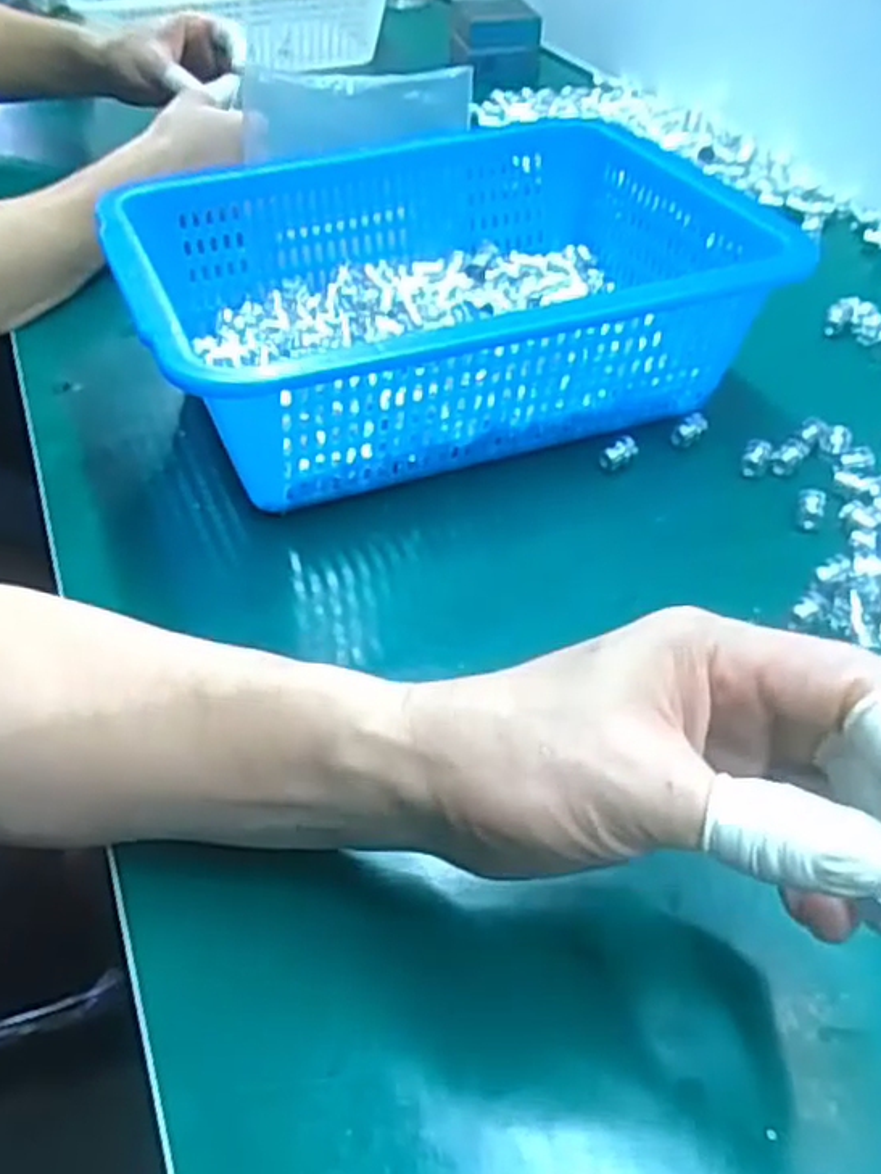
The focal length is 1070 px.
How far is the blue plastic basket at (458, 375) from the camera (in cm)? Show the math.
Edges: (157, 371), (790, 221)
Real span: about 33.2 cm
Span in pixels = sqrt((790 - 157)^2 + (371 - 221)^2) = 651 px
Distance = focal length * real span / span in pixels = 1070 * 33.2 / 651 = 54.6 cm
